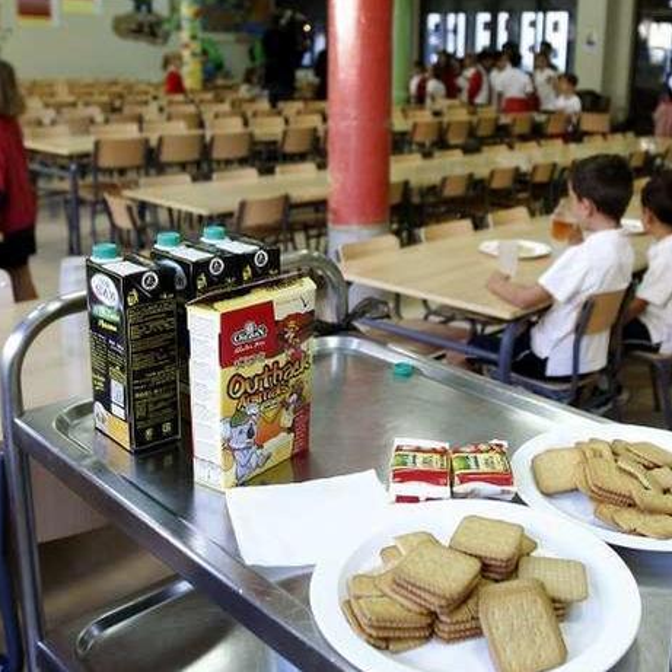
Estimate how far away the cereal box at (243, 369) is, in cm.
109.1
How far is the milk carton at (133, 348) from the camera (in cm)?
114.2
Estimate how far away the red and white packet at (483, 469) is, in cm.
107.2
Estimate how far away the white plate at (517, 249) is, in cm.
361.9
